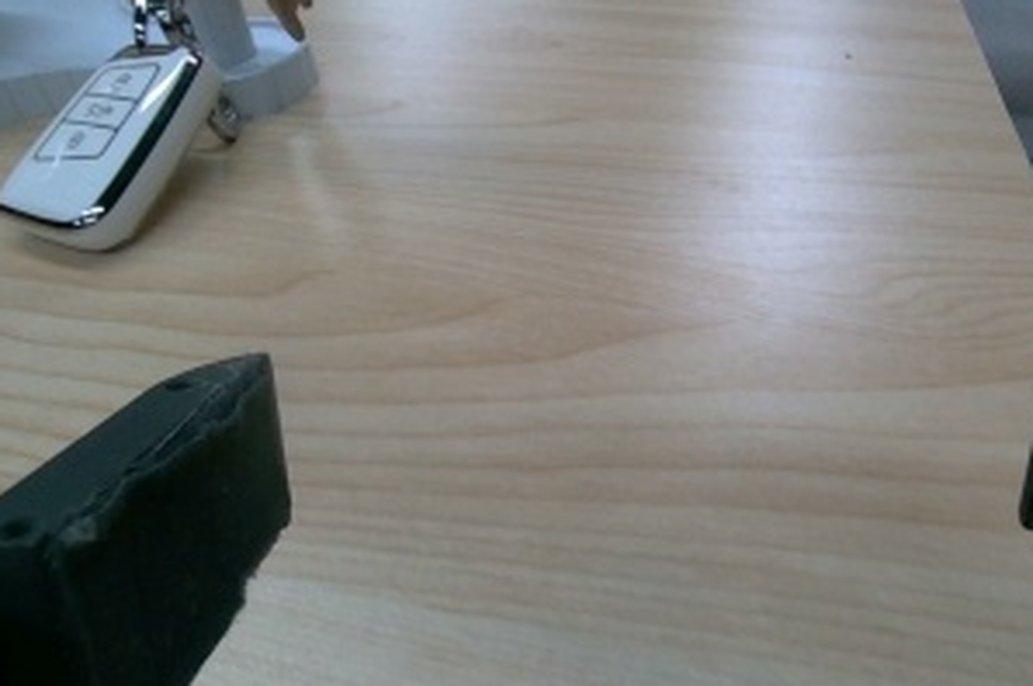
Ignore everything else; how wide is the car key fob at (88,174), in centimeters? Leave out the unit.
3.7
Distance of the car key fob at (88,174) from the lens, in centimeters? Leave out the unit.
20.2
